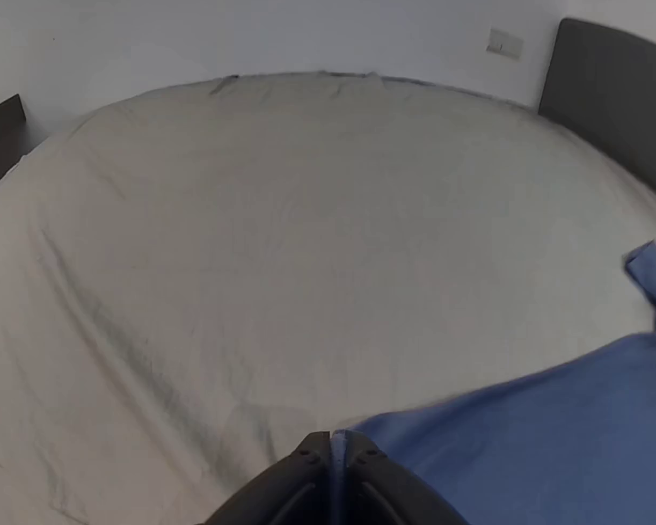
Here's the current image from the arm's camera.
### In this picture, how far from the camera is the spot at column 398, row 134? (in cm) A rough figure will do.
Depth: 49 cm.

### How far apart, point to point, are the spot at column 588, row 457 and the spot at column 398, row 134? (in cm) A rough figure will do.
Just about 51 cm.

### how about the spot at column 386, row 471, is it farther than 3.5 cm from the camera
yes

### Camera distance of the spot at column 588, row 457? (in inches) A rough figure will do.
It's roughly 5 in from the lens.

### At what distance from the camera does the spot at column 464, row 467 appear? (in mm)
About 128 mm.

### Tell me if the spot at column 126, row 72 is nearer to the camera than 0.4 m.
no

